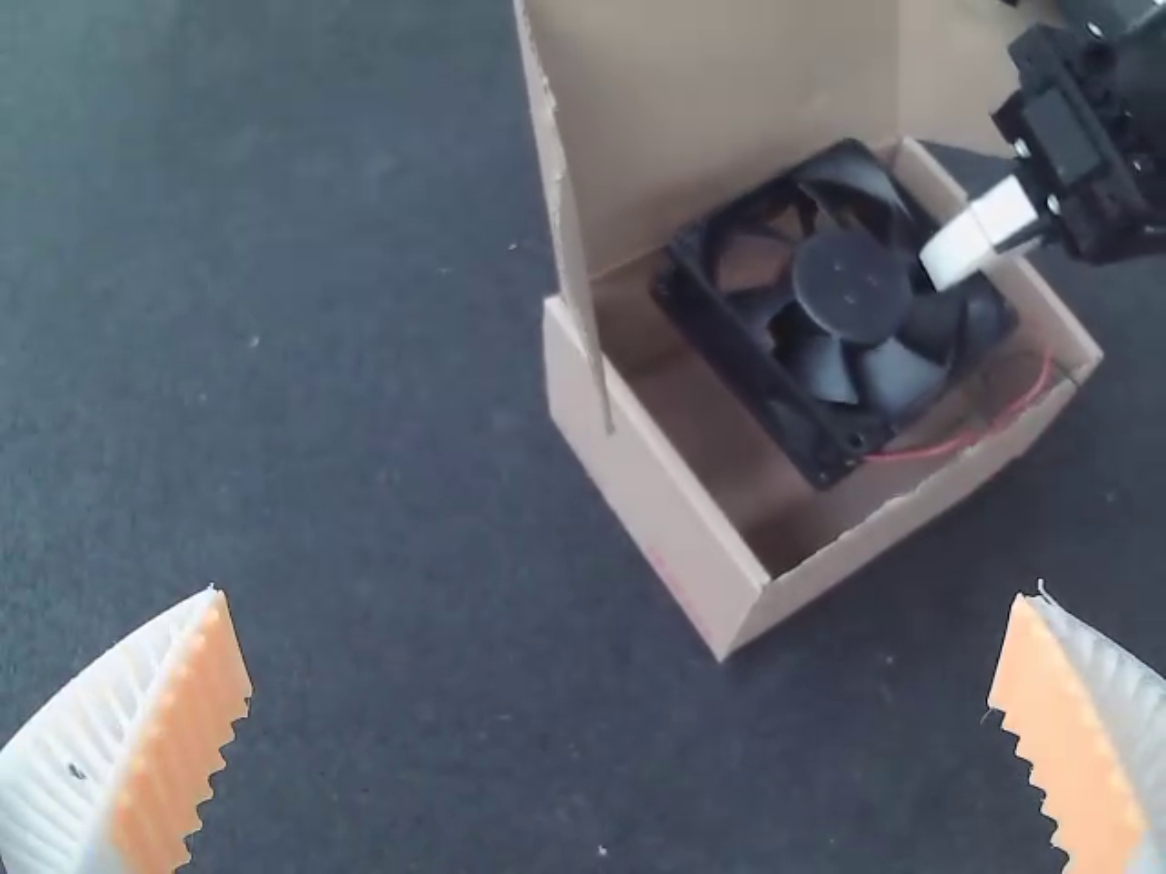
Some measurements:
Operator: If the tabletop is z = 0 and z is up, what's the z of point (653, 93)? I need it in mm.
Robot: 158 millimeters
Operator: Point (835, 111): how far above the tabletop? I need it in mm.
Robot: 126 millimeters
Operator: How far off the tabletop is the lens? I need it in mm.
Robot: 377 millimeters
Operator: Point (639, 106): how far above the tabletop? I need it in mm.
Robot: 154 millimeters
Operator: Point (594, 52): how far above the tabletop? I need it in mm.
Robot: 181 millimeters
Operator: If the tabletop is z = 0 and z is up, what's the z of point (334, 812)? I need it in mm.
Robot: 0 millimeters
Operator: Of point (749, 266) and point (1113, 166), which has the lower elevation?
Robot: Point (749, 266)
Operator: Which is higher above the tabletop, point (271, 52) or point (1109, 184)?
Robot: Point (1109, 184)
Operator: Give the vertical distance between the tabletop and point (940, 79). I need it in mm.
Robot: 140 millimeters
